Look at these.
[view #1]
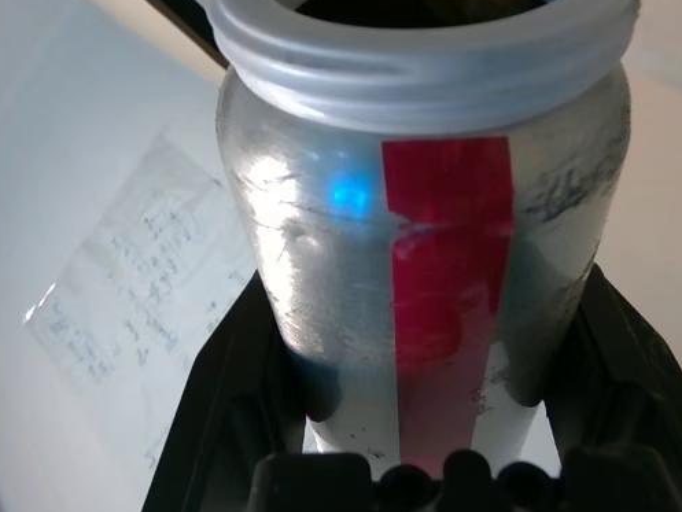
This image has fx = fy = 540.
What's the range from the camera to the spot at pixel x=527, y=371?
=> Roughly 8.1 cm.
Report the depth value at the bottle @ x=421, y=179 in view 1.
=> Roughly 5.4 cm.
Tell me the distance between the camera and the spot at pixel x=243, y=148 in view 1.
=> Roughly 6.2 cm.
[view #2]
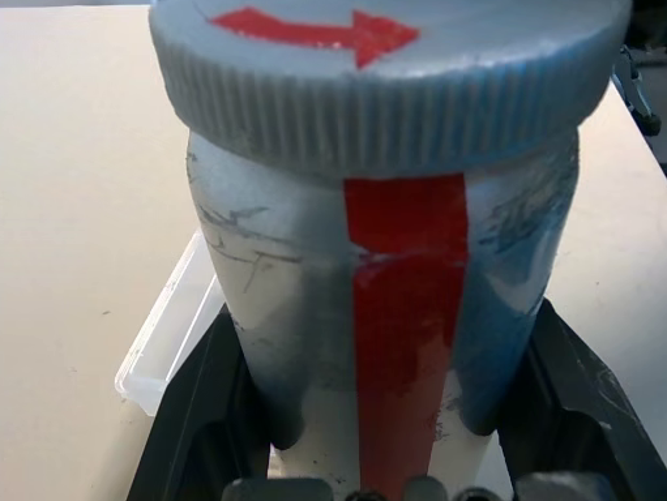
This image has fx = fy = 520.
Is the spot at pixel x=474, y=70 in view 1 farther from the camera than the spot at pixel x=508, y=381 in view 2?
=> No.
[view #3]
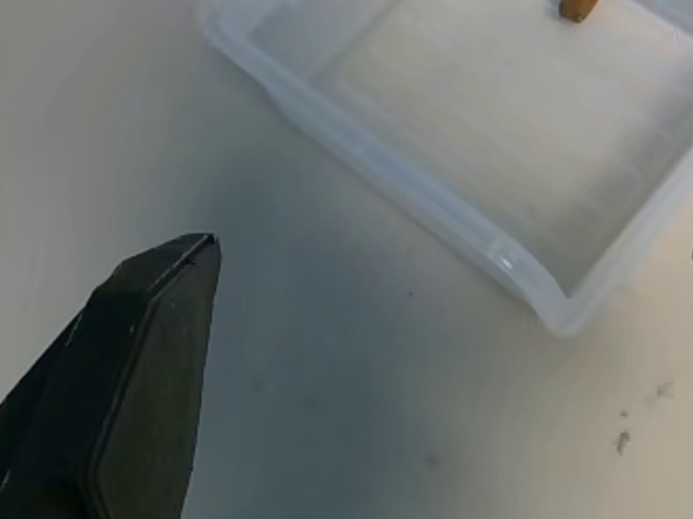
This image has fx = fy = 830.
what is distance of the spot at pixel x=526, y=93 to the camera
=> Roughly 22.1 cm.
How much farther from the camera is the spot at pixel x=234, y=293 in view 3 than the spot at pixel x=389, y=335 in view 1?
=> 15.2 cm.
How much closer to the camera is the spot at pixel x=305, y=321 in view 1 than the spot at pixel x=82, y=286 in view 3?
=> 15.4 cm.
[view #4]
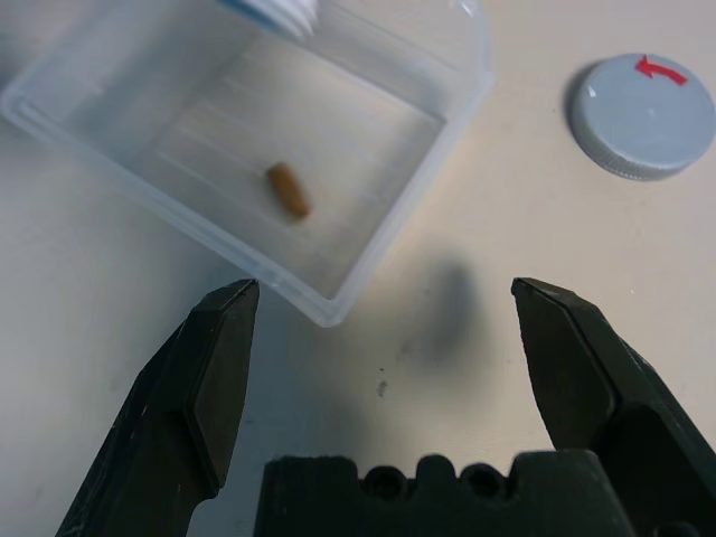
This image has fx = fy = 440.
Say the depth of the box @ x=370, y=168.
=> Roughly 17.0 cm.
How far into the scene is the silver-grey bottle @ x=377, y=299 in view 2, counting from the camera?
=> Roughly 5.9 cm.
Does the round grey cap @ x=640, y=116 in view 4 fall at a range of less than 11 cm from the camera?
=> No.
